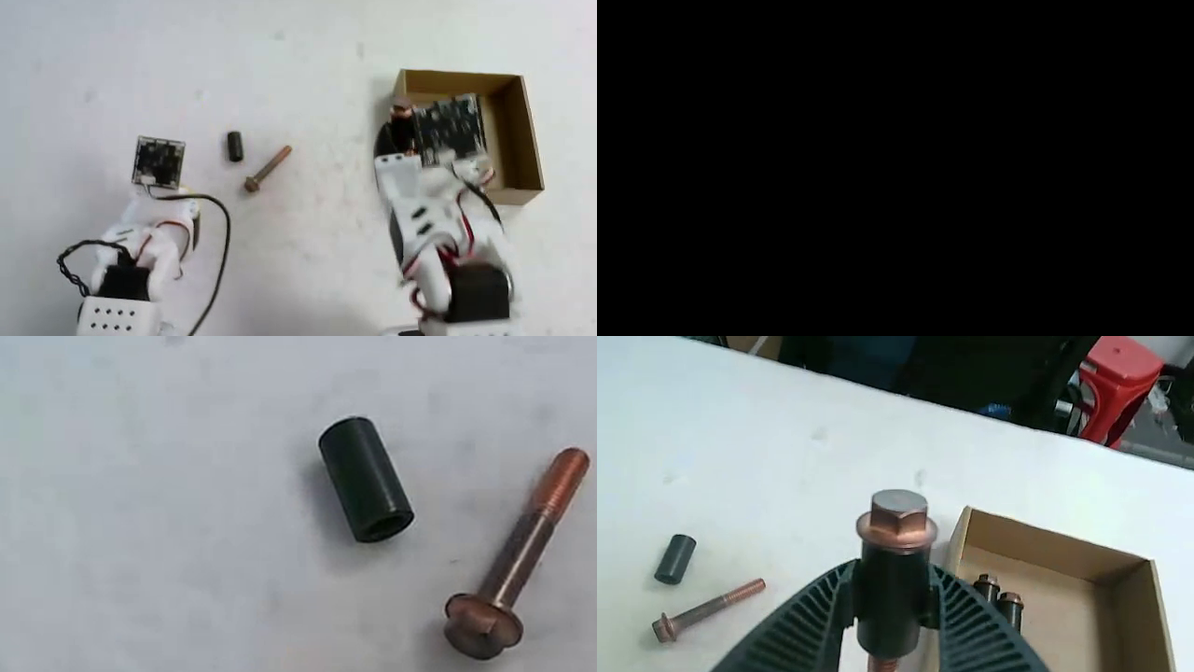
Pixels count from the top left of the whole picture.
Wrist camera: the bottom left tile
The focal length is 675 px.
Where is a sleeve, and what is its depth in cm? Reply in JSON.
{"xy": [365, 480], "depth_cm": 19.4}
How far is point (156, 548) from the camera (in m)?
0.207
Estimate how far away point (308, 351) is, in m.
0.237
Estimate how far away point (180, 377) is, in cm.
23.6
